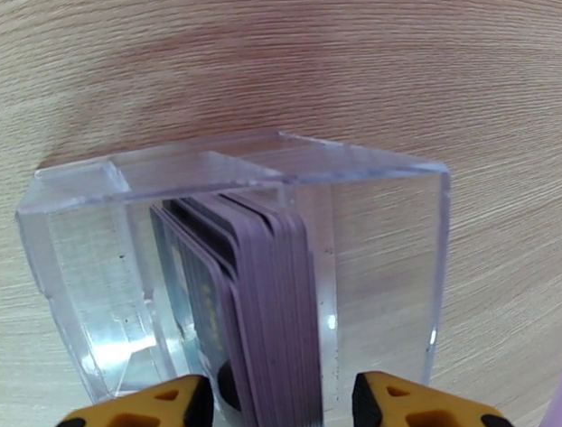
### Which one's further back, point (30, 367) or point (105, 130)?
Probably point (30, 367).

### how much further back is point (63, 342) compared to point (149, 37)
Report lengths in inches.
1.0 inches more distance.

### If I drew a straight line from point (211, 255) to point (63, 342), how long would it be? Report lengths in inches.
About 4.4 inches.

### how much behind point (211, 255) is point (536, 365)
Report lengths in inches.
5.1 inches more distance.

